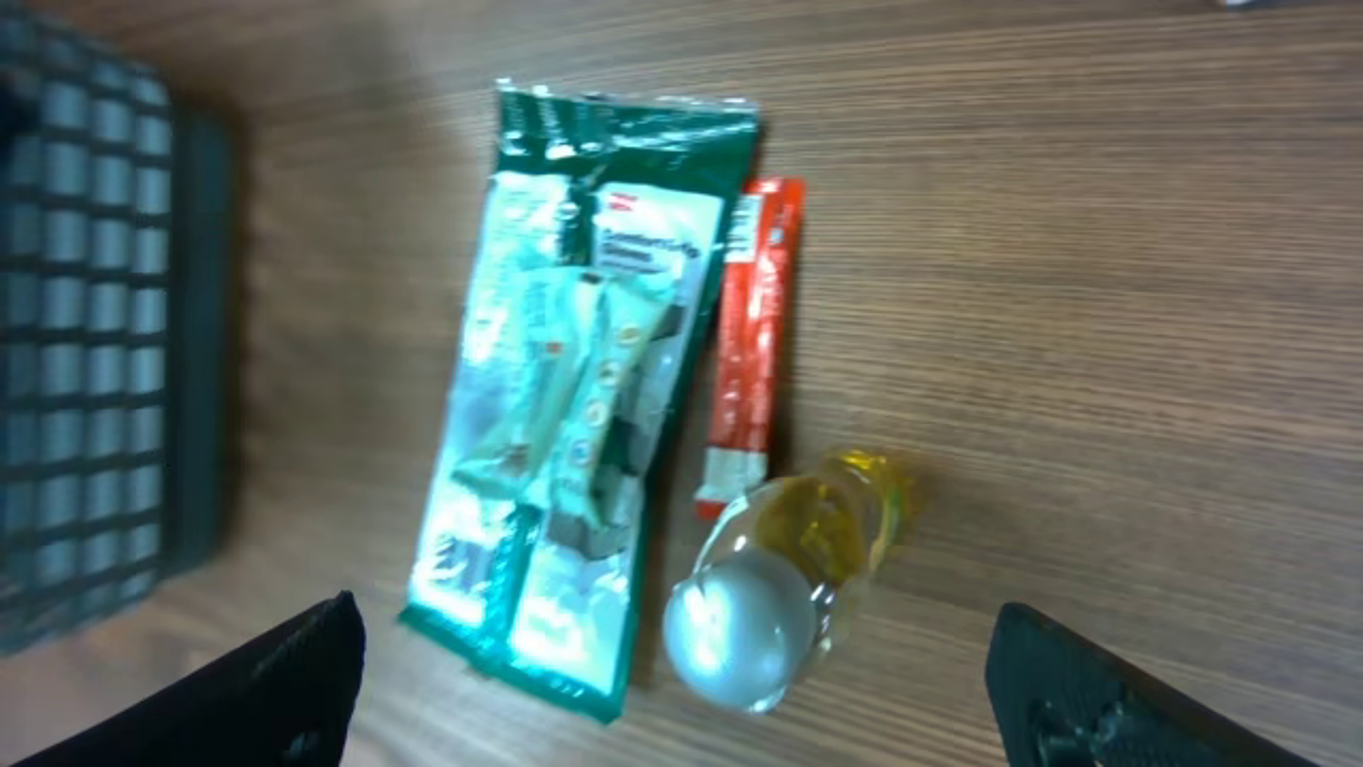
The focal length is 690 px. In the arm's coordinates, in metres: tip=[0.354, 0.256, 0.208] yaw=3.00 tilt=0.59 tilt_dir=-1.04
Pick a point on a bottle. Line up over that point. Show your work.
Bottle: at (763, 604)
Spot straight below the gripper: (811, 522)
Gap right in the image ≈ -0.004 m
Gap up in the image ≈ -0.012 m
Image right, in the arm's axes = (cos(yaw), sin(yaw)) = (cos(3.00), sin(3.00)) = (-0.990, 0.141)
Image up, in the arm's axes = (-sin(yaw), cos(yaw)) = (-0.141, -0.990)
Move = gap right × image right + gap up × image up = -0.004 × (-0.990, 0.141) + (-0.012) × (-0.141, -0.990) = (0.006, 0.011) m
Target = tip + move = (0.354, 0.256) + (0.006, 0.011) = (0.360, 0.267) m
Length of the move = √(0.006² + 0.011²) = 0.013 m
Lined up already (within 0.02 m)? 0.013 < 0.02, so yes
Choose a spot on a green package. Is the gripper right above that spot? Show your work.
Green package: at (622, 171)
Spot straight below the gripper: (811, 522)
Gap right in the image ≈ -0.114 m
Gap up in the image ≈ 0.140 m
Image right, in the arm's axes = (cos(yaw), sin(yaw)) = (cos(3.00), sin(3.00)) = (-0.990, 0.141)
Image up, in the arm's axes = (-sin(yaw), cos(yaw)) = (-0.141, -0.990)
Move = gap right × image right + gap up × image up = -0.114 × (-0.990, 0.141) + 0.140 × (-0.141, -0.990) = (0.093, -0.155) m
Target = tip + move = (0.354, 0.256) + (0.093, -0.155) = (0.447, 0.101) m
Length of the move = √(0.093² + (-0.155)²) = 0.181 m
Lined up (within 0.02 m)? 0.181 ≥ 0.02, so no
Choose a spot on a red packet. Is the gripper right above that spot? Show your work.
Red packet: at (763, 233)
Spot straight below the gripper: (811, 522)
Gap right in the image ≈ -0.045 m
Gap up in the image ≈ 0.106 m
Image right, in the arm's axes = (cos(yaw), sin(yaw)) = (cos(3.00), sin(3.00)) = (-0.990, 0.141)
Image up, in the arm's axes = (-sin(yaw), cos(yaw)) = (-0.141, -0.990)
Move = gap right × image right + gap up × image up = -0.045 × (-0.990, 0.141) + 0.106 × (-0.141, -0.990) = (0.030, -0.111) m
Target = tip + move = (0.354, 0.256) + (0.030, -0.111) = (0.384, 0.145) m
Length of the move = √(0.030² + (-0.111)²) = 0.115 m
Lined up (within 0.02 m)? 0.115 ≥ 0.02, so no
